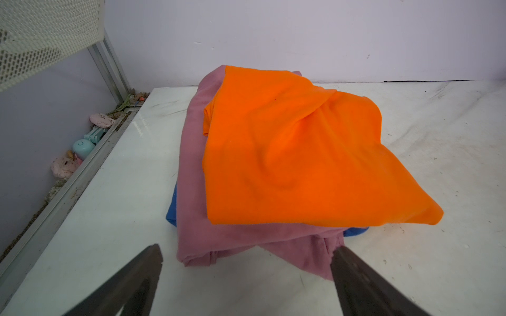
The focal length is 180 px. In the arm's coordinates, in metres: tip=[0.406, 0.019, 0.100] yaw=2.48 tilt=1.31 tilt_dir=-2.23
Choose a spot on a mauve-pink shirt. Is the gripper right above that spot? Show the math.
Mauve-pink shirt: pixel (197, 224)
Spot straight below the gripper: (251, 296)
Error right in the picture ≈ -0.043 m
Error up in the picture ≈ 0.035 m
Picture right, in the arm's axes = (cos(yaw), sin(yaw)) = (cos(2.48), sin(2.48)) = (-0.789, 0.614)
Picture up, in the arm's axes = (-sin(yaw), cos(yaw)) = (-0.614, -0.789)
Move = error right × picture right + error up × picture up = -0.043 × (-0.789, 0.614) + 0.035 × (-0.614, -0.789) = (0.012, -0.054) m
New position = tip + move = (0.406, 0.019) + (0.012, -0.054) = (0.418, -0.035) m
Length of the move = √(0.012² + (-0.054)²) = 0.055 m
Lined up (within 0.02 m)? 0.055 ≥ 0.02, so no
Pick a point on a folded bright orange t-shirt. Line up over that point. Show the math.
Folded bright orange t-shirt: pixel (301, 153)
Spot straight below the gripper: (251, 296)
Error right in the picture ≈ 0.043 m
Error up in the picture ≈ 0.070 m
Picture right, in the arm's axes = (cos(yaw), sin(yaw)) = (cos(2.48), sin(2.48)) = (-0.789, 0.614)
Picture up, in the arm's axes = (-sin(yaw), cos(yaw)) = (-0.614, -0.789)
Move = error right × picture right + error up × picture up = 0.043 × (-0.789, 0.614) + 0.070 × (-0.614, -0.789) = (-0.077, -0.029) m
New position = tip + move = (0.406, 0.019) + (-0.077, -0.029) = (0.329, -0.010) m
Length of the move = √((-0.077)² + (-0.029)²) = 0.082 m
Lined up to begin with (within 0.02 m)? 0.082 ≥ 0.02, so no
